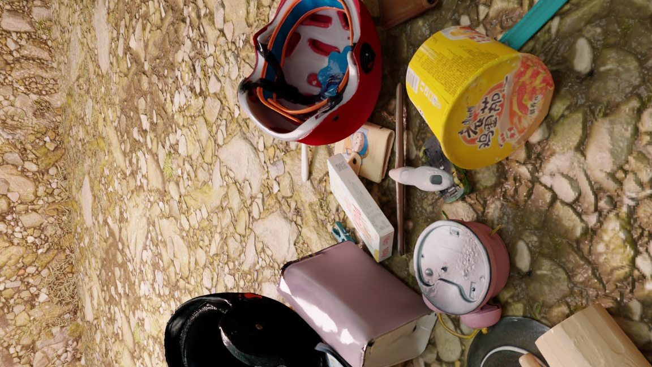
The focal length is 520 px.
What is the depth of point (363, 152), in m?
0.787
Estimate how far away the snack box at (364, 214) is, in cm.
78.3
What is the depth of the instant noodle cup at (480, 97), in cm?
57.8
